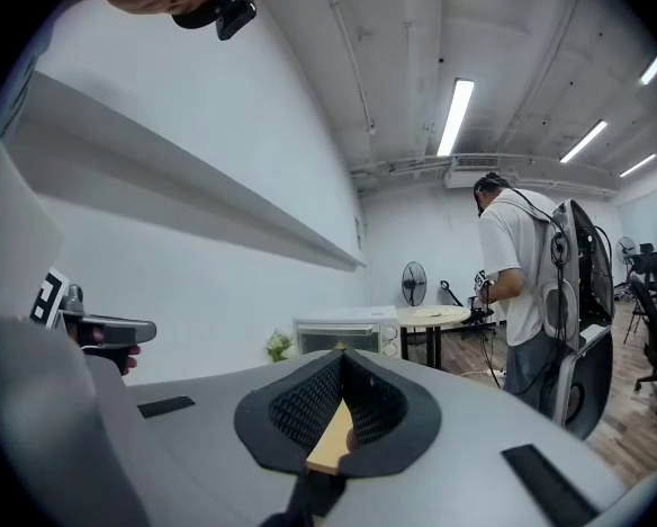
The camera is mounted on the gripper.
### Let me check the distance from pixel column 473, row 175 to pixel column 450, row 300. Use m. Format: JSON
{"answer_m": 2.36}

### What's the distance to pixel column 430, row 188 from the camera position in m? Format: JSON
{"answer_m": 3.06}

### Can you tell how far pixel column 473, row 175 is from the camera in m? Format: JSON
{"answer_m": 2.24}

### Tell me the distance from the viewpoint to pixel column 470, row 208. Use m. Format: JSON
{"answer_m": 2.70}

### From this vantage point, how far off is pixel column 323, row 124 in m? Format: JSON
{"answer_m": 1.54}

### Would you say pixel column 209, row 213 sits under 0.79 meters away from the camera? Format: JSON
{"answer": true}

### need distance pixel column 360, row 247 to pixel column 209, row 213
Use m. Format: JSON
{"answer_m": 2.41}

### Please report the distance between the lens and pixel column 450, row 300. Use m. Format: JSON
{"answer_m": 2.68}

